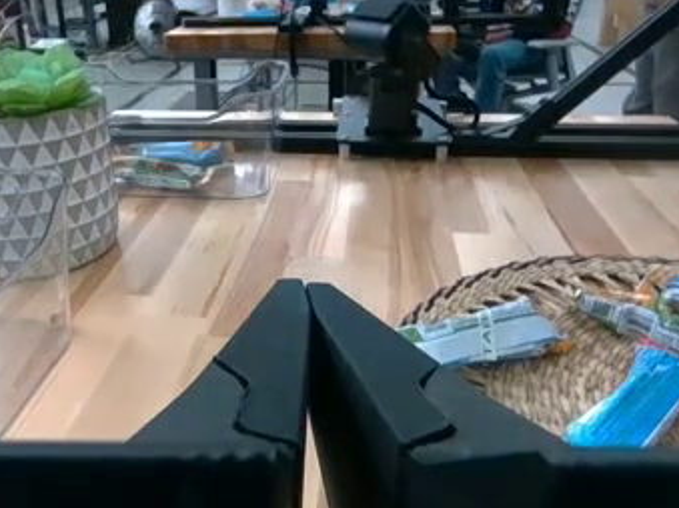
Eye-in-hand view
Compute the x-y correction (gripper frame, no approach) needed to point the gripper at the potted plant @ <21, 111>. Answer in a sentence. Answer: The in-plane displacement from the gripper axis to the potted plant @ <21, 111> amounts to 7.0in left and 1.6in down.
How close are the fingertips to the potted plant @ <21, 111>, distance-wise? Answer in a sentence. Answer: The potted plant @ <21, 111> is located 15.9in from the end effector's fingertips.
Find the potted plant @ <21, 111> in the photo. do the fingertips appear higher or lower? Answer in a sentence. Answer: In the photo, the fingertips appear lower than the potted plant @ <21, 111>.
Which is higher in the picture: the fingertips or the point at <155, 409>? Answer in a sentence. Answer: The fingertips are higher in the picture.
